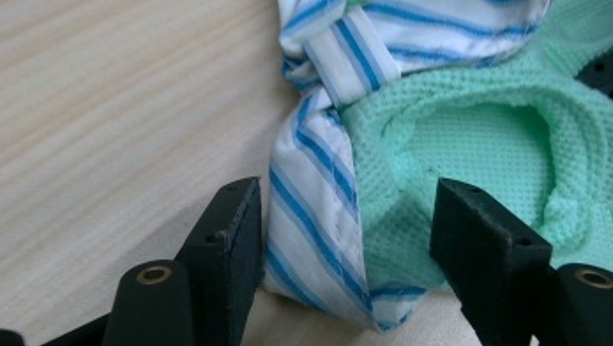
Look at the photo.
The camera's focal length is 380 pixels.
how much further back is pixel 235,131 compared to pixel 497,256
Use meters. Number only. 0.058
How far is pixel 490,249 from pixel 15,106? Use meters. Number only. 0.139
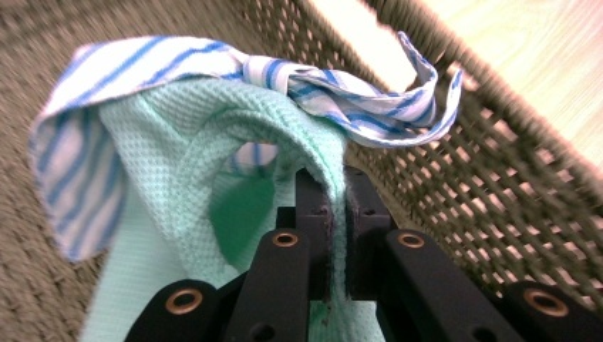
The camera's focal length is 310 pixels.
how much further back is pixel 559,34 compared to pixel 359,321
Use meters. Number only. 0.225
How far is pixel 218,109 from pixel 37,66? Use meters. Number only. 0.195
